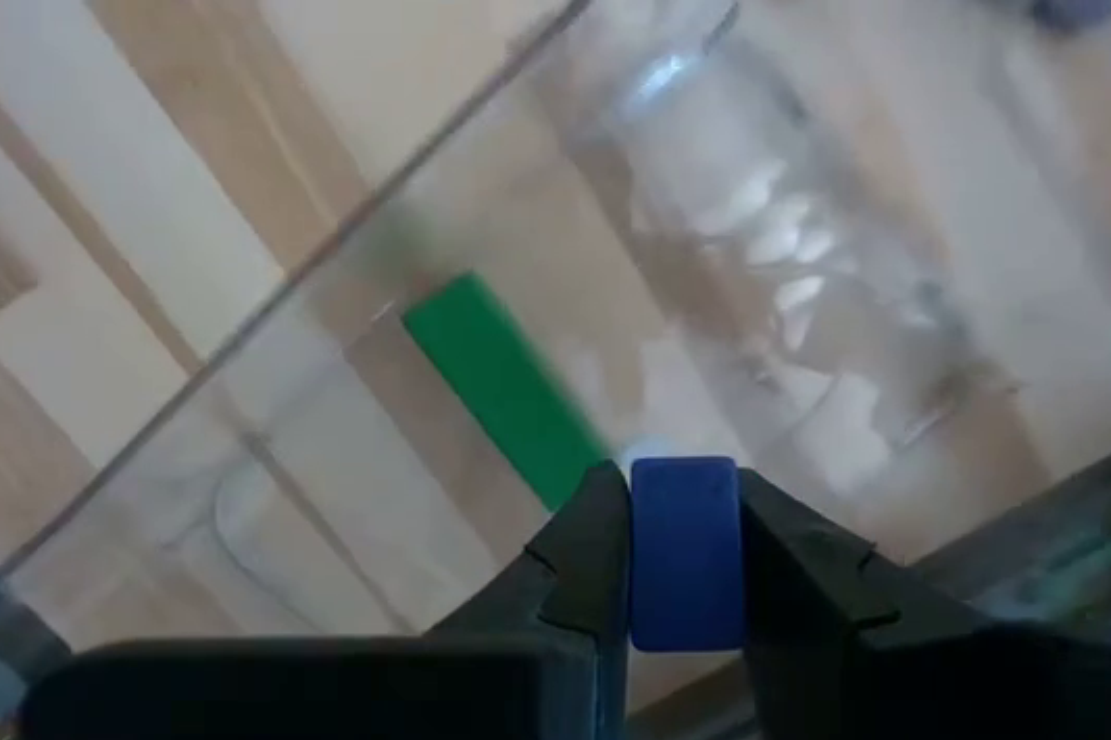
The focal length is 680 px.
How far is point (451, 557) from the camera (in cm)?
22.9
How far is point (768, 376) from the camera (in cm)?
21.8
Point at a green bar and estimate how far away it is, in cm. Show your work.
Position in the image: (463, 330)
Endpoints: (473, 416), (543, 363)
Size in pixels = sqrt((543 - 473)**2 + (416 - 363)**2) = 88 px
Actual size ~ 2.6 cm
Depth = focal length * actual size / size in pixels = 680 * 2.6 / 88 = 20.1 cm
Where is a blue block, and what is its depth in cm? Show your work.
Position in the image: (684, 607)
Endpoints: (686, 459), (686, 651)
Size in pixels = 651 - 459 = 192 px
Actual size ~ 2.4 cm
Depth = focal length * actual size / size in pixels = 680 * 2.4 / 192 = 8.5 cm
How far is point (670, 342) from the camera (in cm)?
21.3
